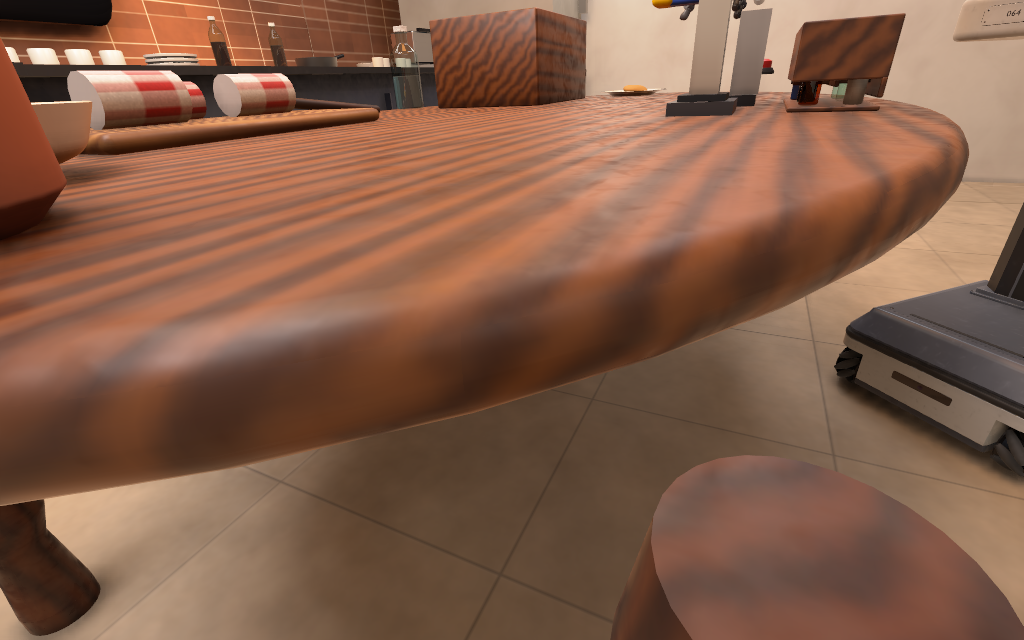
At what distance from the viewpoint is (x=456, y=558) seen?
3.162ft

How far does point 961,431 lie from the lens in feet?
3.713

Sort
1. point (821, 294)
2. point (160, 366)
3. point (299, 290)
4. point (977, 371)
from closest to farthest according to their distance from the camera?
point (160, 366), point (299, 290), point (977, 371), point (821, 294)

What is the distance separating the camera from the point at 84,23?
261.0 centimetres

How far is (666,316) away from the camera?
7.91 inches

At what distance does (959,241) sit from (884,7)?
219.8cm

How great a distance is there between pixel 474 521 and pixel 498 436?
11.13 inches

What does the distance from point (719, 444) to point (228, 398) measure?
128.2cm

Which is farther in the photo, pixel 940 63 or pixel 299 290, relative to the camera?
pixel 940 63

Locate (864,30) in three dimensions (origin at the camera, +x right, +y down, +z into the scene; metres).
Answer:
(0.535, -0.440, 0.711)

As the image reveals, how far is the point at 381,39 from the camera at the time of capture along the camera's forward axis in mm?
4755

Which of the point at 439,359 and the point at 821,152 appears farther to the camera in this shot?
the point at 821,152

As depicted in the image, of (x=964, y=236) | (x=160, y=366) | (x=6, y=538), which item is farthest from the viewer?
(x=964, y=236)

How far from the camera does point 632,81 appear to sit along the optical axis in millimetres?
4436

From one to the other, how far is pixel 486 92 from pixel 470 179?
131.4 centimetres

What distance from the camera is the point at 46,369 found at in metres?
0.144

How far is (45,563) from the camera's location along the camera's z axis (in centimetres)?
83.7

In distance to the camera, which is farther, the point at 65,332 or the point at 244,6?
the point at 244,6

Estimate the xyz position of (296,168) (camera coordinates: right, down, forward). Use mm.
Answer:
(-219, -154, 475)

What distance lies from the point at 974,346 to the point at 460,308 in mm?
1467

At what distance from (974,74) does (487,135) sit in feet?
15.332

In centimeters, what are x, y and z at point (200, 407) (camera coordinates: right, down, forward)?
(-9.8, 2.8, 14.7)

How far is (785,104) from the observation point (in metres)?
0.888
